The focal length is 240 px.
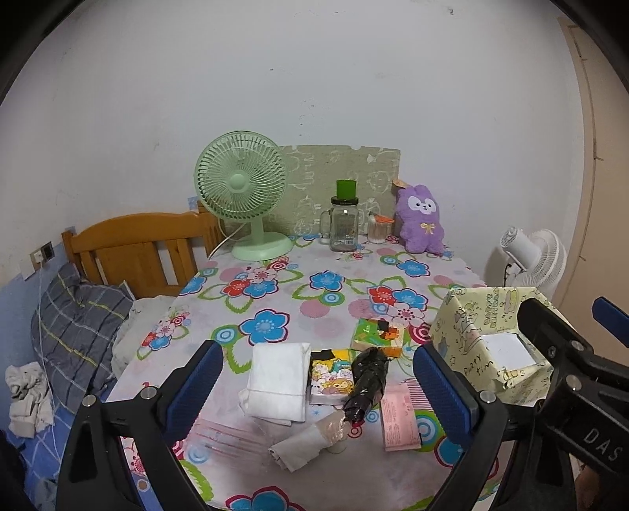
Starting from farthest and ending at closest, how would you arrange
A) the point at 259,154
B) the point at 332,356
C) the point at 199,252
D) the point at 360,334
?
the point at 199,252 > the point at 259,154 > the point at 360,334 > the point at 332,356

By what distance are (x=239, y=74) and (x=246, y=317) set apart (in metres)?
0.706

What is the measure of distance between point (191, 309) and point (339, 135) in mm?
613

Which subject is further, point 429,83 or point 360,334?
point 429,83

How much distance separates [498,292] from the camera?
0.289m

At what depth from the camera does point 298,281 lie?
519 millimetres

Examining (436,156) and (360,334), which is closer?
(360,334)

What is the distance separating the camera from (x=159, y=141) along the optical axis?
602mm

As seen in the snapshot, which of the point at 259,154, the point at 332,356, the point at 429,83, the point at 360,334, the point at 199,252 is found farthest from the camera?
the point at 199,252

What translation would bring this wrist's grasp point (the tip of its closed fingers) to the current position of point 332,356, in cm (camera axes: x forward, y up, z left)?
(16.9, -7.0, -2.1)

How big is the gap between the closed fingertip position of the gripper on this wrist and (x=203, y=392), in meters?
0.068

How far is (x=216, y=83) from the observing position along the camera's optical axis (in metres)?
0.529

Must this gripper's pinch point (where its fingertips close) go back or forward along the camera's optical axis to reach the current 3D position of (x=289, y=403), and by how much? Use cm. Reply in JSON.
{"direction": "forward", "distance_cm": 9.3}

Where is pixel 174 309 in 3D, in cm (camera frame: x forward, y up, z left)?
(42.9, -6.9, 29.0)

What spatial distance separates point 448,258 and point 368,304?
349mm

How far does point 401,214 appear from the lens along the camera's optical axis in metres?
0.668

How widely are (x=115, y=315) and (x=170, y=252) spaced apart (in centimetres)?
33.1

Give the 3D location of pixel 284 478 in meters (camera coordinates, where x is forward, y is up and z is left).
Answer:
(0.177, -0.203, 0.032)

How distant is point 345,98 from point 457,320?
66.4 cm

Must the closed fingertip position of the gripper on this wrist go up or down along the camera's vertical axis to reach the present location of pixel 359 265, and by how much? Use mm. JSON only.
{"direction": "up", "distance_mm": 58}

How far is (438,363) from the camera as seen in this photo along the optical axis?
9.0 cm

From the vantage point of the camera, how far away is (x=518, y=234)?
597 millimetres

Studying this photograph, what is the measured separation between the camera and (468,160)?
25.33 inches

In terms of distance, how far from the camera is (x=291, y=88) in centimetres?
55.7

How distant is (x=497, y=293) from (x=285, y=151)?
65.5 cm

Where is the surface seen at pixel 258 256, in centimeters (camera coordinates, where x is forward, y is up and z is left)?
(62.1, 5.0, 15.3)
